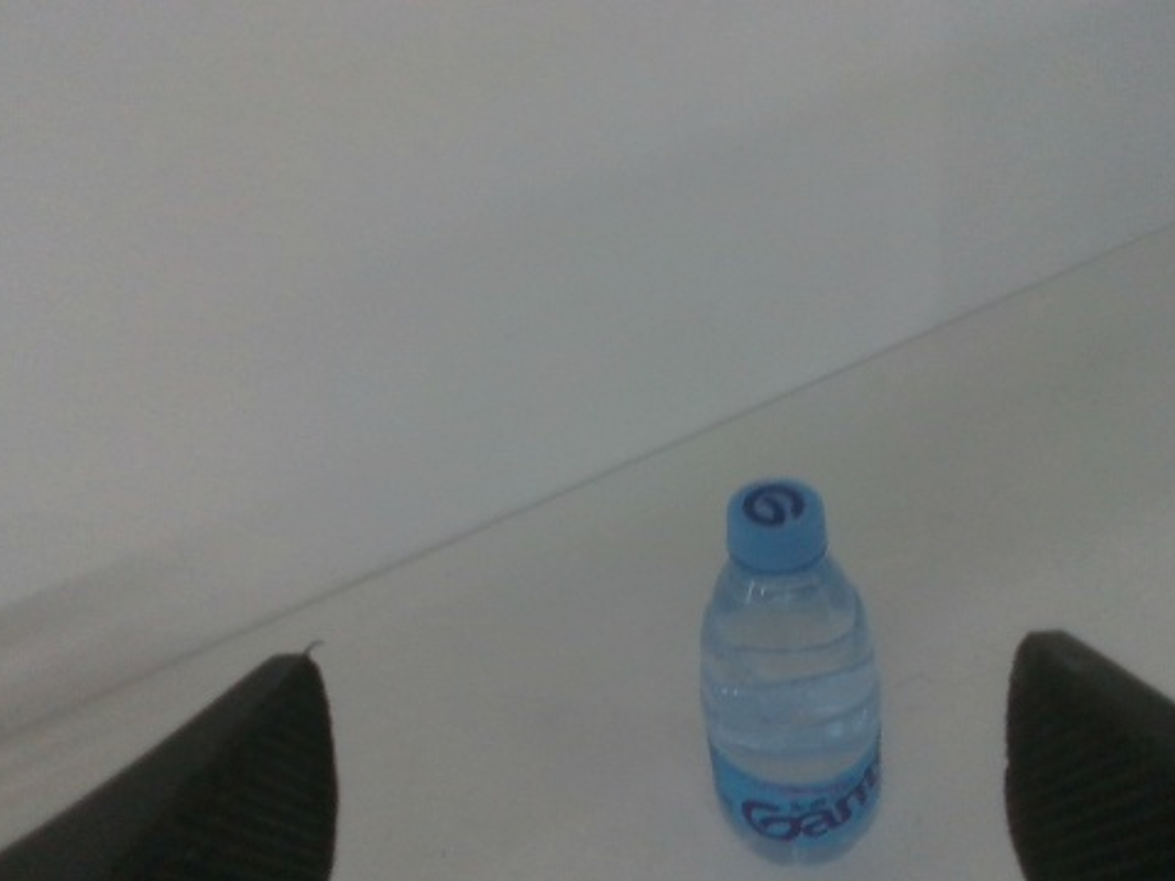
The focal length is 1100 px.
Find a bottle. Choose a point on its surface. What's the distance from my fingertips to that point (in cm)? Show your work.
Where the fingertips would meet: pixel (681, 712), depth ≈ 11.9 cm
Bottle: pixel (794, 681), depth ≈ 36.1 cm
Forward = object depth - fingertip depth = 36.1 - 11.9 = 24.2 cm
Right of the fingertips ≈ 4.4 cm
Down from the fingertips ≈ 4.8 cm
Straight-line distance = √(forward² + right² + down²) = √(24.2² + 4.4² + 4.8²) = 25.1 cm
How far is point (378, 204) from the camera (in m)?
0.484
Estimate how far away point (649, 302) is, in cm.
58.0
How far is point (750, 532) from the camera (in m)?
0.338
